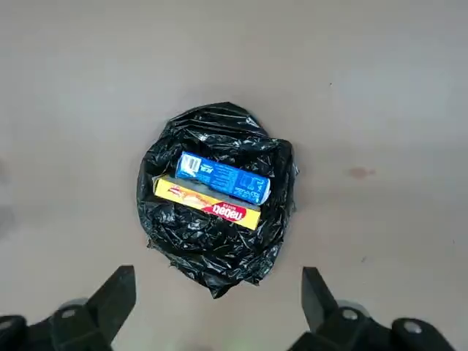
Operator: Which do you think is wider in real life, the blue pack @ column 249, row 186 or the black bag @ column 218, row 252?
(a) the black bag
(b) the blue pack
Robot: a
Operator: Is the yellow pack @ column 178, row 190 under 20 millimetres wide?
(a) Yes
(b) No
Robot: b
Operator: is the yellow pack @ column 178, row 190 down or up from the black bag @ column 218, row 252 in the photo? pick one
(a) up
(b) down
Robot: a
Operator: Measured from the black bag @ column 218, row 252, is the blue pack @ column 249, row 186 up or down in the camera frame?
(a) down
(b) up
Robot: b
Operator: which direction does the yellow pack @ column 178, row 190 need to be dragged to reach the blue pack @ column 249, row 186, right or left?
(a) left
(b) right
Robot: b
